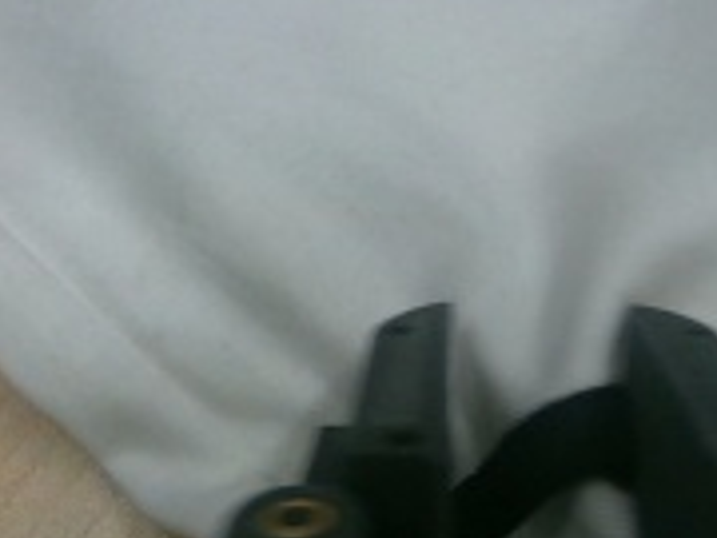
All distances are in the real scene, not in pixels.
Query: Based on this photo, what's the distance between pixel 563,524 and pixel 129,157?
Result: 0.080 metres
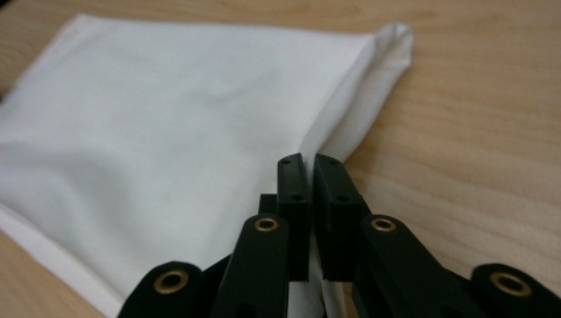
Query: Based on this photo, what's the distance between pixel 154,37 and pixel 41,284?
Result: 0.190 metres
